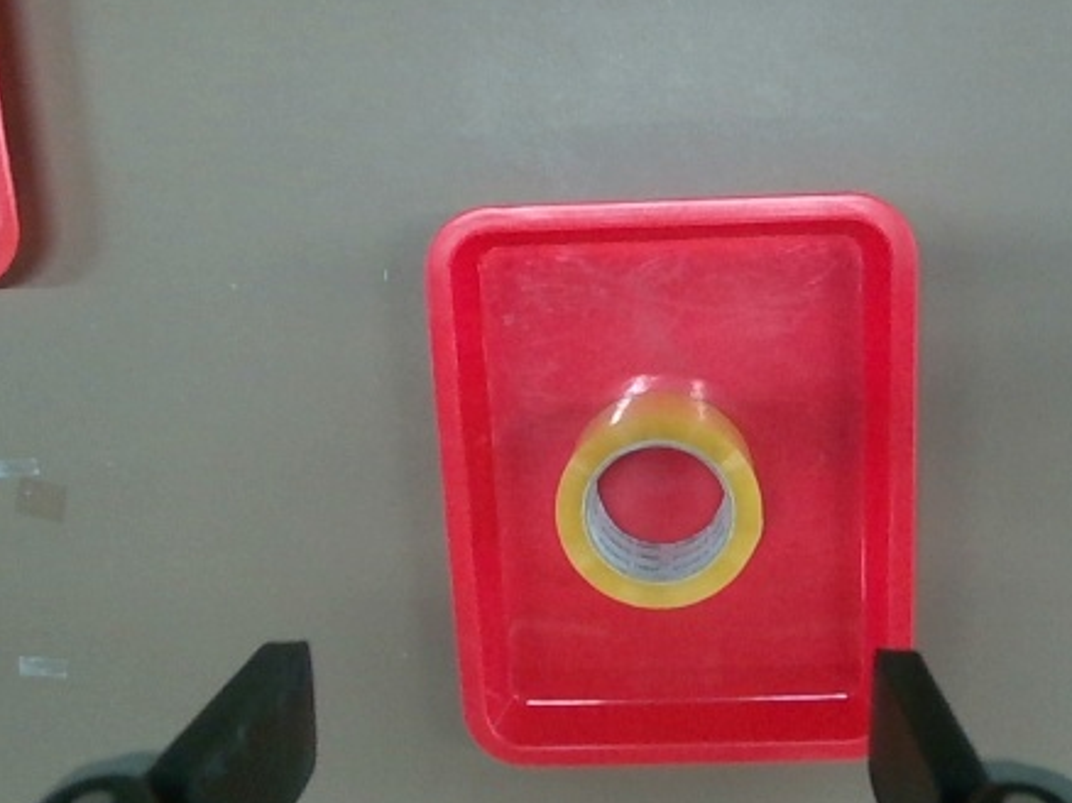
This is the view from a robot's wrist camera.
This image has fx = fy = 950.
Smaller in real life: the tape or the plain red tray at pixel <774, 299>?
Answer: The tape.
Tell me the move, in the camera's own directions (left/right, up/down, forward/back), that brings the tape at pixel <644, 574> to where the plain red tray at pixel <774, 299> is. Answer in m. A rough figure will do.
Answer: 0.07 m to the right; 0.15 m up; 0.01 m forward.
